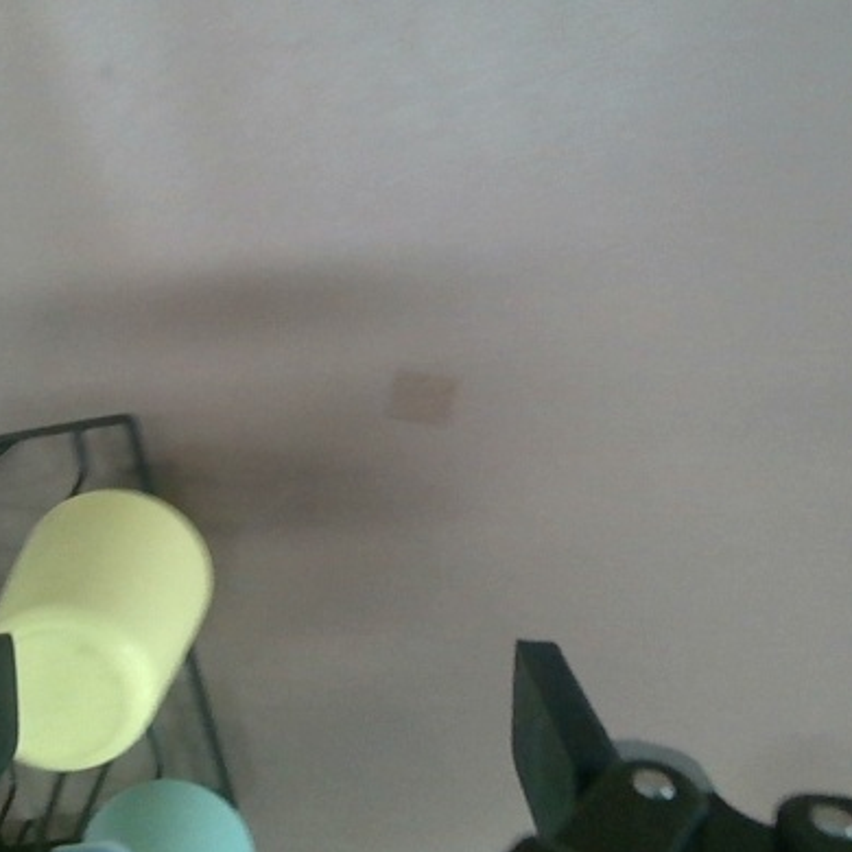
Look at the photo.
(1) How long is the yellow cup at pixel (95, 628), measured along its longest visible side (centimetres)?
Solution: 10.3 cm
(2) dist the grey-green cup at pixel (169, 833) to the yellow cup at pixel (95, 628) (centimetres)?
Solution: 13.1 cm
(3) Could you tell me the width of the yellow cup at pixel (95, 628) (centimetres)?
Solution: 6.6 cm
